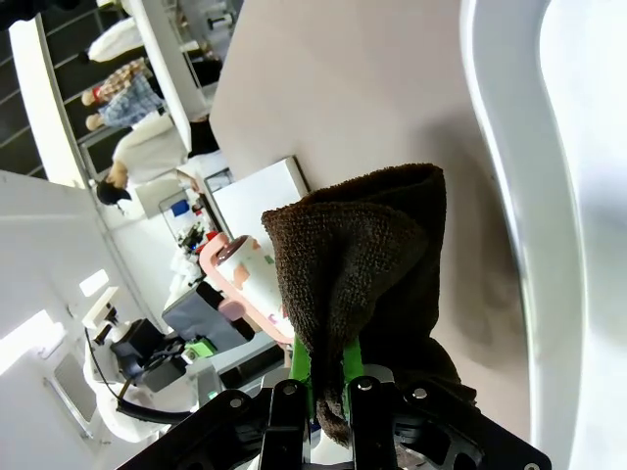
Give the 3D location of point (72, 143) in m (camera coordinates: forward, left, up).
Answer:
(4.927, 4.103, 1.683)

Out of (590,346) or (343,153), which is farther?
(343,153)

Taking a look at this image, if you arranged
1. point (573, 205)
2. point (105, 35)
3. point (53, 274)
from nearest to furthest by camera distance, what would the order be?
point (573, 205), point (53, 274), point (105, 35)

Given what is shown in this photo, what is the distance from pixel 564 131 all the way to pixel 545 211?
0.030 m

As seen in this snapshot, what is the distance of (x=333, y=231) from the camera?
0.121 meters

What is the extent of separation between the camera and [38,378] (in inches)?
74.59

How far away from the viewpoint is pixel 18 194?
2755 mm

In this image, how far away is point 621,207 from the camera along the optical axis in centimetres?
9.1

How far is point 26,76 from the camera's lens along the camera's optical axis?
433.6 centimetres

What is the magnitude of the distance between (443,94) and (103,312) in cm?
46.6

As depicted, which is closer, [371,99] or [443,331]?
[371,99]

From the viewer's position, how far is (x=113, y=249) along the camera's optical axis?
525.1cm

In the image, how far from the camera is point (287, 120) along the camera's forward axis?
35.2 centimetres

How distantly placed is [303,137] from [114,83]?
4.195m

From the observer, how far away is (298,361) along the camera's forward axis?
0.382 ft

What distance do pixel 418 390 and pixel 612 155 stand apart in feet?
0.327

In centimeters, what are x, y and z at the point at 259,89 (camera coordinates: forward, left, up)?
(37.9, 6.3, 17.4)
